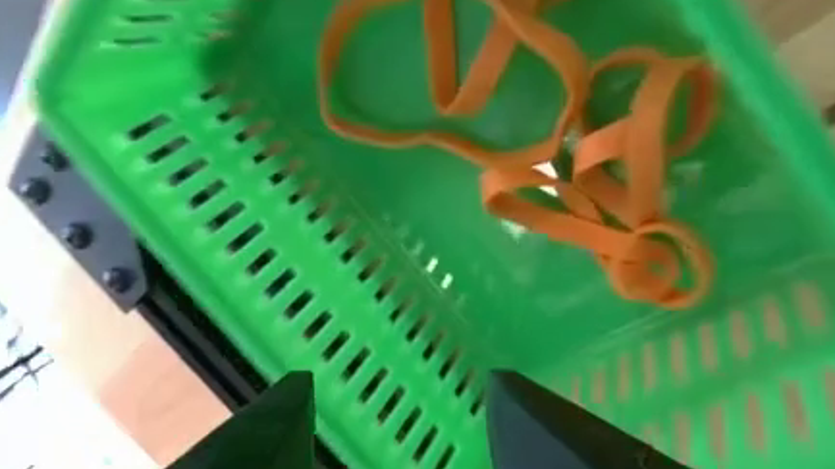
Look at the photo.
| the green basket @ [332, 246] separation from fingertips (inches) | 2.6 |
